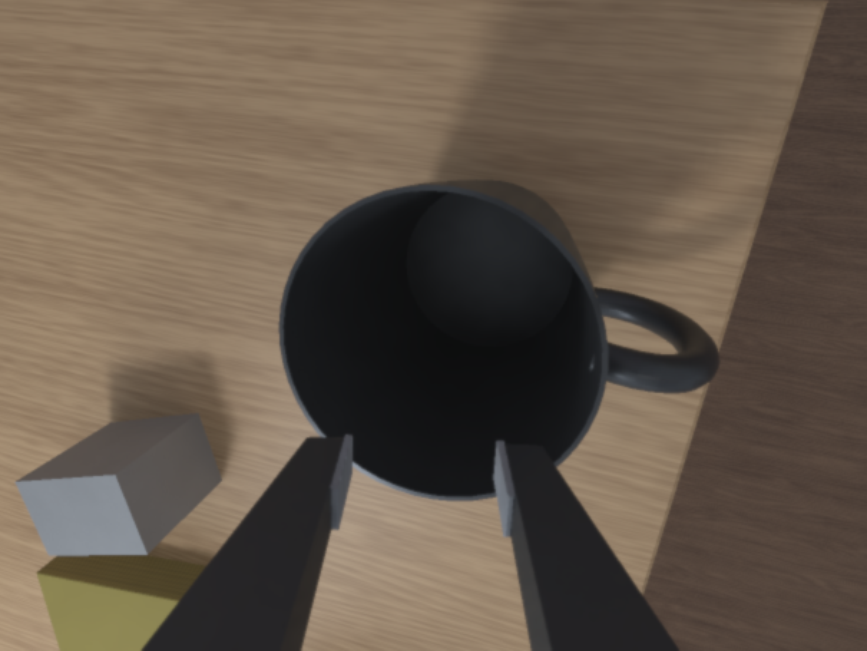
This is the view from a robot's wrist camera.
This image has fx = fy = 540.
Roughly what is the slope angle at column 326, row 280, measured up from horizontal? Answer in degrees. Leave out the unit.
87

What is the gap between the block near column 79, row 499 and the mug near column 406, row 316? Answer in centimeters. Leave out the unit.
13.2

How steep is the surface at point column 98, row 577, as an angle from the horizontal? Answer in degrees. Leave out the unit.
88

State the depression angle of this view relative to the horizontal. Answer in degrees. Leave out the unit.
67

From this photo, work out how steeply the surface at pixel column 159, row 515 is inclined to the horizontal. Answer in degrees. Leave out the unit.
90

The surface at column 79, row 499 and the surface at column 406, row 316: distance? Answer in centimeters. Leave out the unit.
16.9

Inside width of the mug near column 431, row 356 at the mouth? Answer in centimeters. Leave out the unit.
7.9

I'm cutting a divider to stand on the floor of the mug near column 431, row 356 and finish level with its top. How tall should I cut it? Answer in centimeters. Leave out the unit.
9.6

